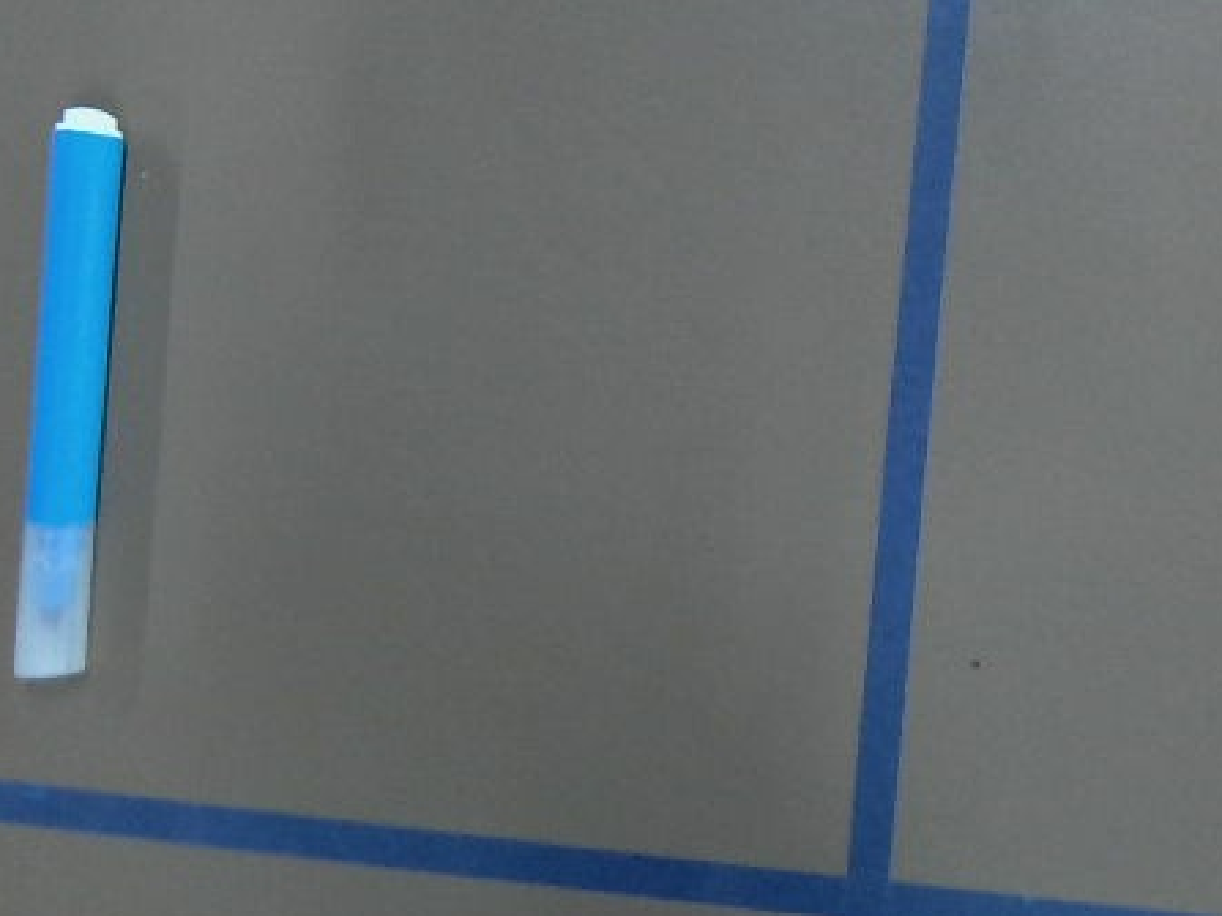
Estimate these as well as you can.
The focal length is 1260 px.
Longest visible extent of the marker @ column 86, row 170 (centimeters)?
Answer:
13.5cm
